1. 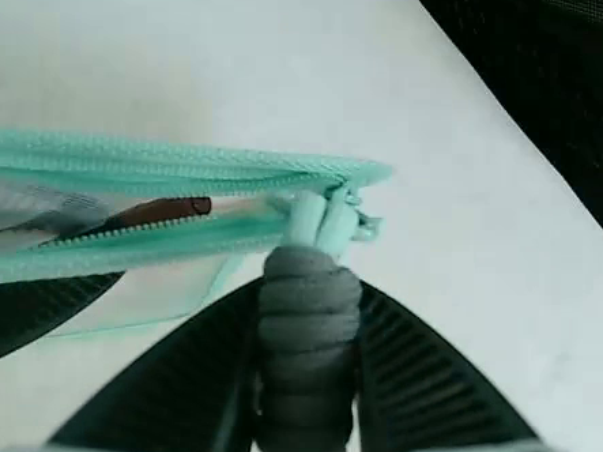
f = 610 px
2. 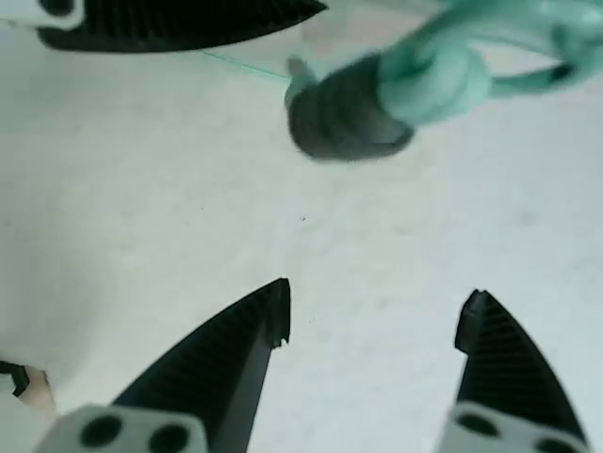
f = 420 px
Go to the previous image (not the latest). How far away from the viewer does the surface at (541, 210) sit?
Approximately 0.471 m.
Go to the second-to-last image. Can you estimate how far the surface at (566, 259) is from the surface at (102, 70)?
Approximately 0.356 m.
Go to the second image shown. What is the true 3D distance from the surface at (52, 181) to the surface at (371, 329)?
Approximately 0.219 m.
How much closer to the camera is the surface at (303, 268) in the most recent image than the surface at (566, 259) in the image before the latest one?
0.182 m.
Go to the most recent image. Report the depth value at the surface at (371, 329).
Approximately 0.305 m.
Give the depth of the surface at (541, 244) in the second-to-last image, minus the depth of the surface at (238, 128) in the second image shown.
0.207 m.
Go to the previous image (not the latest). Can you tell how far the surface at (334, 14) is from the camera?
Approximately 0.470 m.
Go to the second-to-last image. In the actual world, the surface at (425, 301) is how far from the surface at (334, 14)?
Approximately 0.232 m.
